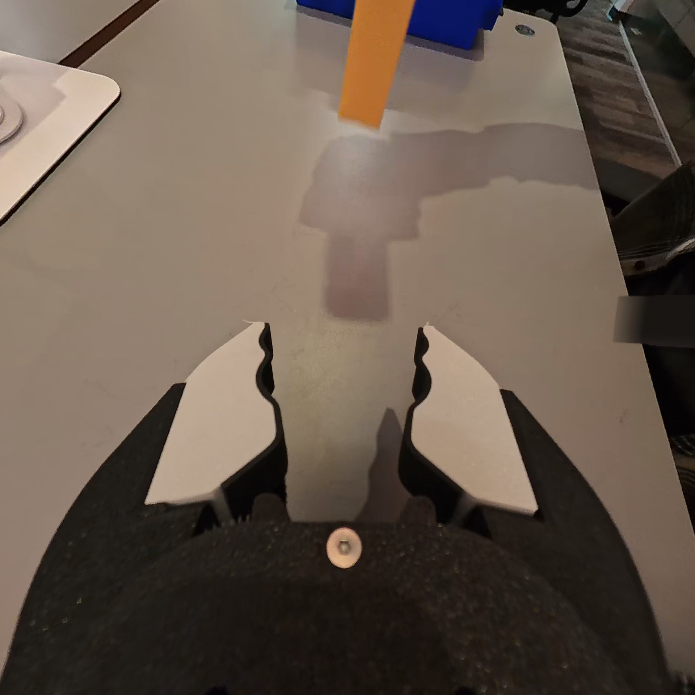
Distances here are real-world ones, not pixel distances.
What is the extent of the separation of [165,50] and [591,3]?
184.72 inches

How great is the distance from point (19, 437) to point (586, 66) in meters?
3.62

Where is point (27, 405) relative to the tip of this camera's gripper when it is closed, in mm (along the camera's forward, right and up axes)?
(26, -185, -44)

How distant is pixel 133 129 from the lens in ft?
0.90

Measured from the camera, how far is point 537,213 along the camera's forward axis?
11.89 inches

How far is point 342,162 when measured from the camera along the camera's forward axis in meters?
0.30

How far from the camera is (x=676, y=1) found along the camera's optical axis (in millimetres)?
2332

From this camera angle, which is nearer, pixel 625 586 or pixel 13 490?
pixel 625 586

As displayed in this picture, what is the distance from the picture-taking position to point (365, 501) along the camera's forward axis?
172mm

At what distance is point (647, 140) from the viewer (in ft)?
6.18

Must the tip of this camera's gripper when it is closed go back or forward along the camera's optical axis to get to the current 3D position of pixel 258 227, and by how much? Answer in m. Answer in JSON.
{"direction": "forward", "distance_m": 0.103}

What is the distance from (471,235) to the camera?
0.28m

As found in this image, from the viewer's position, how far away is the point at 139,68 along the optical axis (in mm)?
315

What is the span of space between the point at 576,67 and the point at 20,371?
11.468ft

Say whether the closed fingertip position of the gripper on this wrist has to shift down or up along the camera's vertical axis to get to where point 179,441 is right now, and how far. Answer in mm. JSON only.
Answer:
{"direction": "down", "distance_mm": 33}

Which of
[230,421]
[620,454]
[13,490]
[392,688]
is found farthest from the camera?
[620,454]

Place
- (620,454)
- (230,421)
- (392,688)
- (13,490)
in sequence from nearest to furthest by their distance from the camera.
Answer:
(392,688) < (230,421) < (13,490) < (620,454)

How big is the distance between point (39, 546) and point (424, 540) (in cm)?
20.3

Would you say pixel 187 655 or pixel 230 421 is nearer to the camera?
pixel 187 655

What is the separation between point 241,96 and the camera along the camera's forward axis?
0.32 meters

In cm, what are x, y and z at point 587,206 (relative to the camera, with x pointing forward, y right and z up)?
(31.7, 26.1, 15.4)

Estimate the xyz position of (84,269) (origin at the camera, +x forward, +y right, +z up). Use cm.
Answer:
(21.0, -18.9, 5.6)

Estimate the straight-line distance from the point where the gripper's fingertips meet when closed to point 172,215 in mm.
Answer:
199

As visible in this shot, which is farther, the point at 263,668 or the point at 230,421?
the point at 230,421

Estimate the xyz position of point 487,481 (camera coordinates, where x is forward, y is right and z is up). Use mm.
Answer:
(64, 31, -30)

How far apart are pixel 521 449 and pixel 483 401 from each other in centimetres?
1.7

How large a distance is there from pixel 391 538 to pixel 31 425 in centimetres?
22.1
